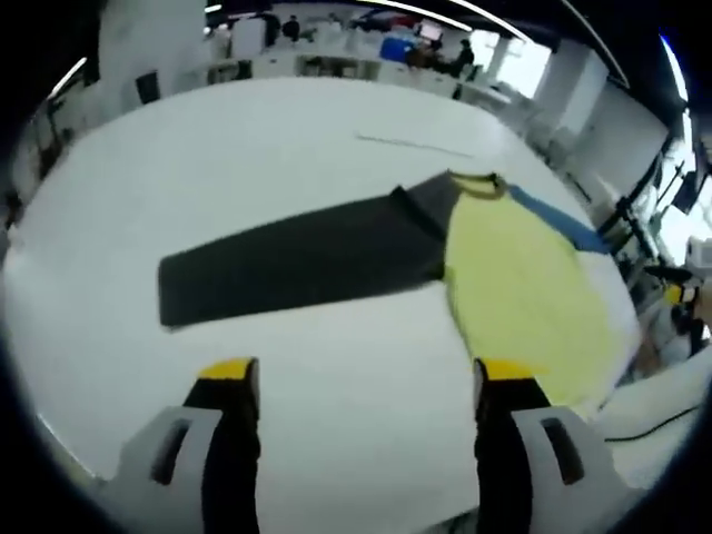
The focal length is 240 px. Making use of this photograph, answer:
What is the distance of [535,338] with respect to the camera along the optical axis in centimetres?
22.5

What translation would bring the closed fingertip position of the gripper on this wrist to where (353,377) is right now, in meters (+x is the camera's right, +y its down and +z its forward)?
(-0.007, 0.045, 0.054)

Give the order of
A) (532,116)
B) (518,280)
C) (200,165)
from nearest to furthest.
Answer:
1. (518,280)
2. (200,165)
3. (532,116)

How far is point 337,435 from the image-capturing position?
5.81 inches

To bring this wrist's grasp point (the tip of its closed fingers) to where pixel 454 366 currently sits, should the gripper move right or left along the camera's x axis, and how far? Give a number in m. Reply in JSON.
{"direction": "right", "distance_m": 0.087}

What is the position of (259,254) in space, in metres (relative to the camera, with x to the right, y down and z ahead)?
(-0.109, -0.008, 0.229)

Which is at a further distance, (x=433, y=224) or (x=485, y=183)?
(x=485, y=183)

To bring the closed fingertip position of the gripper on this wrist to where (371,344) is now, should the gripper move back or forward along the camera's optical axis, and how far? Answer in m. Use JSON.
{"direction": "forward", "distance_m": 0.074}

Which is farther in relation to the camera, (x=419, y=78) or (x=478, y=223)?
(x=419, y=78)

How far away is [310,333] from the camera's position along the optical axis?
19.5 centimetres

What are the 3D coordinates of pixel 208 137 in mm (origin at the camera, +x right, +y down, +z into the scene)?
(-325, -258, 361)

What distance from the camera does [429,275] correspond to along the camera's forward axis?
0.825 ft

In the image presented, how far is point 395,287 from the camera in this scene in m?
0.236

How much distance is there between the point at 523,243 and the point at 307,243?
329 mm

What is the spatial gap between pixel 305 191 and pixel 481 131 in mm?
672

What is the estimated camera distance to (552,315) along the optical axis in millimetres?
251

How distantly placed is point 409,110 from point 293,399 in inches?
28.91

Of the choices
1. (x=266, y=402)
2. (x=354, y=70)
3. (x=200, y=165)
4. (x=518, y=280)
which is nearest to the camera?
(x=266, y=402)

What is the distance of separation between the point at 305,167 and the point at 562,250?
1.619 feet

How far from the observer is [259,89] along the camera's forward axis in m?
0.579

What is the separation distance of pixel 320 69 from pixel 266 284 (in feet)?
15.295

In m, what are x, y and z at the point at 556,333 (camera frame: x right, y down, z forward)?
(0.265, 0.099, 0.235)

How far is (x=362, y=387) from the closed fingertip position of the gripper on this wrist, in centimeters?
7.3

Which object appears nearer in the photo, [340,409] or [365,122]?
[340,409]

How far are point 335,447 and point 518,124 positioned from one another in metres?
2.570

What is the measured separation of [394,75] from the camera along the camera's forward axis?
5.521 feet

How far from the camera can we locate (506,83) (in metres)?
2.643
